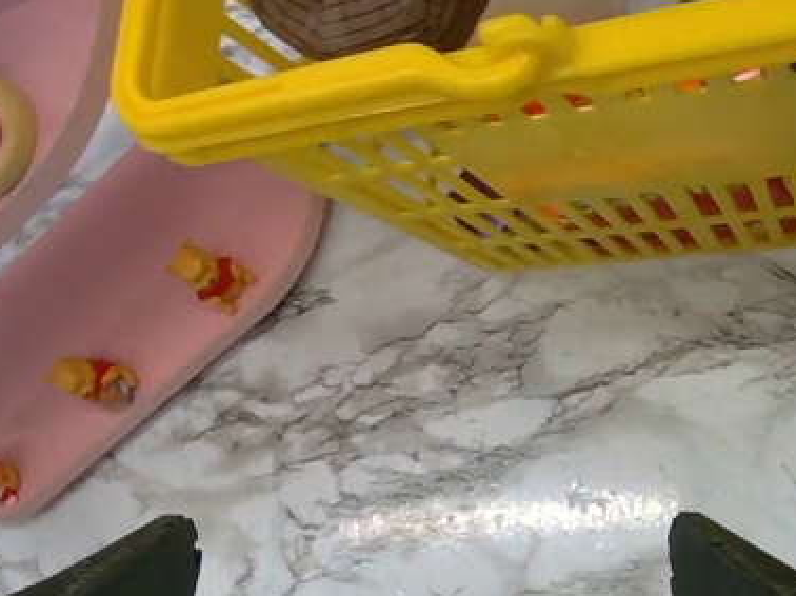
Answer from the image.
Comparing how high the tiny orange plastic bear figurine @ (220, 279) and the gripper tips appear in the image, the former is higher.
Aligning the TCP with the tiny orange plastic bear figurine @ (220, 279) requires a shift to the left.
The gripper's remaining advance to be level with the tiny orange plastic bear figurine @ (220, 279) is 30.8 centimeters.
